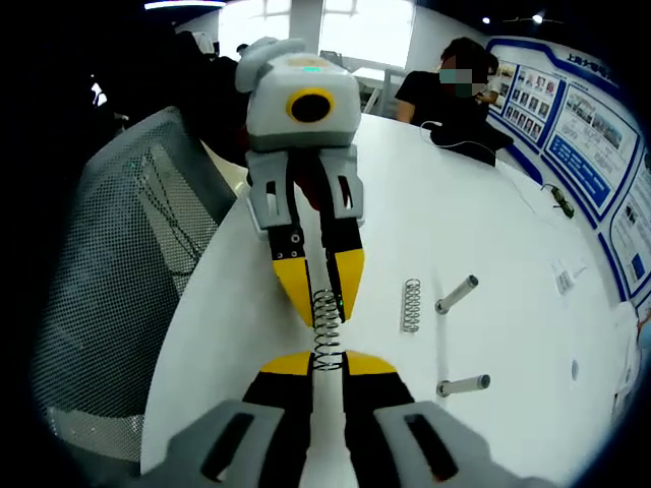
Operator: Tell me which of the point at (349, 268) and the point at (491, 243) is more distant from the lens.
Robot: the point at (491, 243)
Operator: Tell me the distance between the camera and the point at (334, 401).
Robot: 0.139 metres
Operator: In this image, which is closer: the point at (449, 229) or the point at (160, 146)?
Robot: the point at (160, 146)
